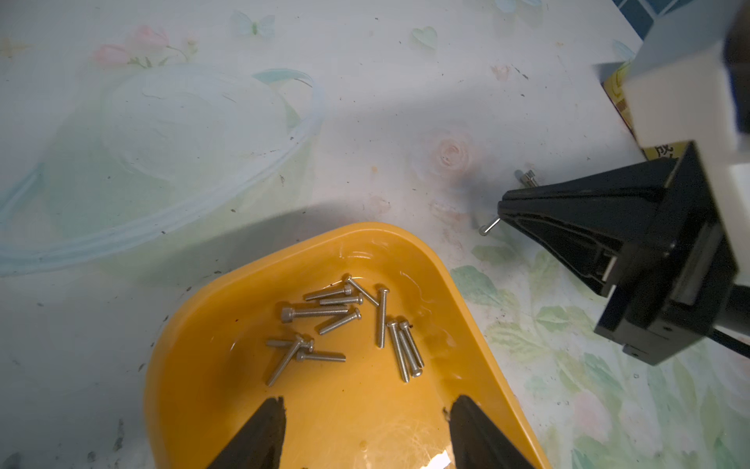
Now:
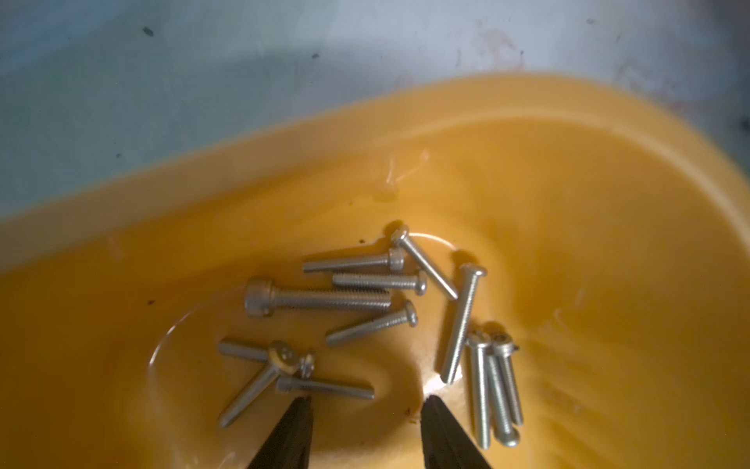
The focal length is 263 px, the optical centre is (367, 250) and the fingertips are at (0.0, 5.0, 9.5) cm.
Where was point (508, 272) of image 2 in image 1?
[398, 288]
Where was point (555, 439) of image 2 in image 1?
[440, 370]
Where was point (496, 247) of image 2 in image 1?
[391, 280]
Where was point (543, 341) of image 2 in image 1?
[421, 319]
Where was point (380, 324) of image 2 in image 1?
[344, 321]
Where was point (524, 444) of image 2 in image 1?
[426, 376]
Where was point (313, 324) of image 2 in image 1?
[311, 324]
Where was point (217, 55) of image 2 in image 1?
[262, 217]
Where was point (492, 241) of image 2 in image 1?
[389, 277]
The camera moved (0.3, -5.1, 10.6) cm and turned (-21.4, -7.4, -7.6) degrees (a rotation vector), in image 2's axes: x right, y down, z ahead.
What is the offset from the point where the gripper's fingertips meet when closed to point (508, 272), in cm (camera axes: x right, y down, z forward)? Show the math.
Match in image 1: (398, 288)
Lens distortion: small
Without the rotation = (398, 288) rotated by (21.4, 7.4, 7.6) degrees = (435, 195)
Shift in y = 195 - 272 = -77 px
Pixels from centre = 195 - 250 = -55 px
Depth = (focal length * move down - pixels from centre * move ahead) / shift = (263 * (-5.1) - (-55) * 10.6) / (-77) = (-1341.3 - (-583)) / (-77) = -758.3 / (-77) = 9.8 cm
Right of the camera = (x - centre x) * depth / focal length = (508 - 367) * 9.8 / 263 = 5.3 cm
Down from the camera = (y - centre y) * depth / focal length = (272 - 250) * 9.8 / 263 = 0.8 cm
From the fingertips = (right, down, depth) - fingertips = (5.3, 0.8, 9.8) - (0.0, 5.0, 9.5) = (5.3, -4.2, 0.3) cm
Would the fingertips close on that exact spot? no
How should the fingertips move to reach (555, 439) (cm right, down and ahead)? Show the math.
Match in image 1: (440, 370)
Lens distortion: small
Without the rotation = (440, 370) rotated by (21.4, 7.4, 7.6) degrees = (460, 277)
Shift in y = 277 - 439 = -162 px
Pixels from centre = 277 - 250 = 27 px
Depth = (focal length * move down - pixels from centre * move ahead) / shift = (263 * (-5.1) - 27 * 10.6) / (-162) = (-1341.3 - 286.2) / (-162) = -1627.5 / (-162) = 10.0 cm
Right of the camera ≈ 7.2 cm
Down from the camera ≈ 6.7 cm
From the fingertips = (right, down, depth) - fingertips = (7.2, 6.7, 10.0) - (0.0, 5.0, 9.5) = (7.2, 1.7, 0.5) cm
Would the fingertips close on that exact spot? no
